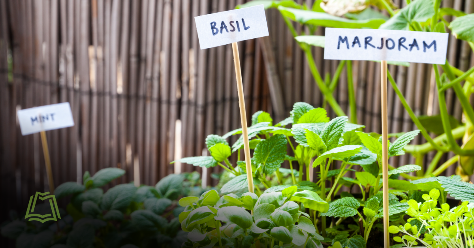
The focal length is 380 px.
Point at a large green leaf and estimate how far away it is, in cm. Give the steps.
Location: (327, 19)
Opposite edges: (278, 9), (379, 26)
Span in pixels = sqrt((379 - 278)^2 + (26 - 9)^2) = 102 px
Real span ≈ 10.1 cm
Distance = focal length * real span / span in pixels = 380 * 10.1 / 102 = 37.6 cm
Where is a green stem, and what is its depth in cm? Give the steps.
Location: (413, 115)
Opposite edges: (386, 71), (439, 150)
Span in pixels = sqrt((439 - 386)^2 + (150 - 71)^2) = 95 px
Real span ≈ 8.6 cm
Distance = focal length * real span / span in pixels = 380 * 8.6 / 95 = 34.4 cm
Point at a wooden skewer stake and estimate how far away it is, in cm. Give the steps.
Location: (243, 115)
Opposite edges: (235, 42), (252, 191)
Span in pixels = sqrt((252 - 235)^2 + (191 - 42)^2) = 150 px
Real span ≈ 10.2 cm
Distance = focal length * real span / span in pixels = 380 * 10.2 / 150 = 25.8 cm
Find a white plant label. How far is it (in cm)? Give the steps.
Location: (386, 45)
Opposite edges: (324, 43), (446, 47)
Span in pixels = sqrt((446 - 324)^2 + (47 - 43)^2) = 122 px
Real span ≈ 8.0 cm
Distance = focal length * real span / span in pixels = 380 * 8.0 / 122 = 24.9 cm
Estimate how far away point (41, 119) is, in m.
0.410
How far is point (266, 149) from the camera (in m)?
0.283
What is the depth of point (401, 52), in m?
0.248
